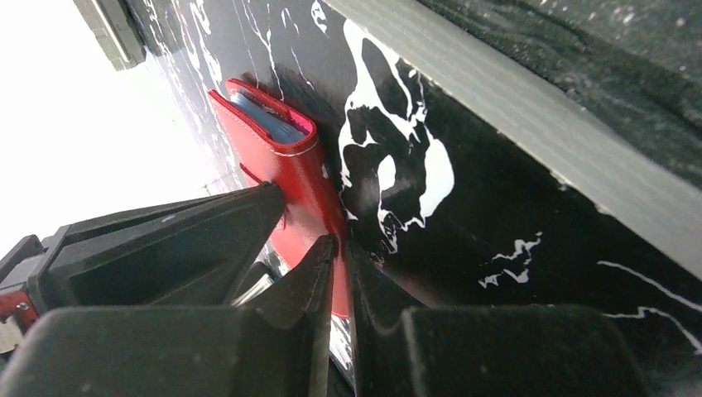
### Camera-wise, the point at (382, 268) or the point at (85, 131), which is closer?
the point at (382, 268)

### Which is nearer to us in this shot, the point at (349, 83) or the point at (531, 48)?
the point at (531, 48)

### Estimate how far from the lens the point at (679, 236) is.
about 47 mm

### Tell me how far into the scene the point at (271, 176) sits, measured from the camera.
about 141 mm

### the depth at the point at (138, 69)?
about 606 mm

### Give an estimate of the distance between the point at (349, 83) and the point at (531, 48).
about 42 mm

### Taking depth into account, what's the distance between the point at (85, 131) and the point at (382, 268)?
about 693 mm

